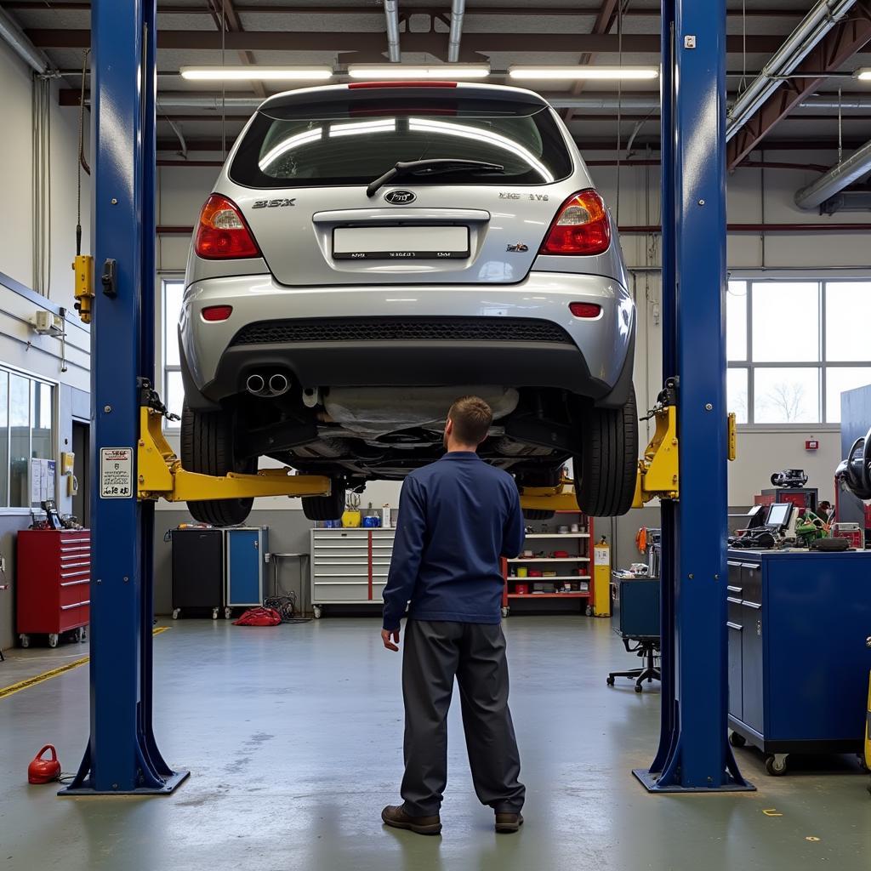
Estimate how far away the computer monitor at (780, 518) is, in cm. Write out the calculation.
Edge pixels: (766, 518), (794, 518)
Real size ≈ 17.5 cm
Size in pixels = 794 - 766 = 28 px
Focal length ≈ 980 px
Depth = focal length * real size / size in pixels = 980 * 17.5 / 28 = 612.5 cm
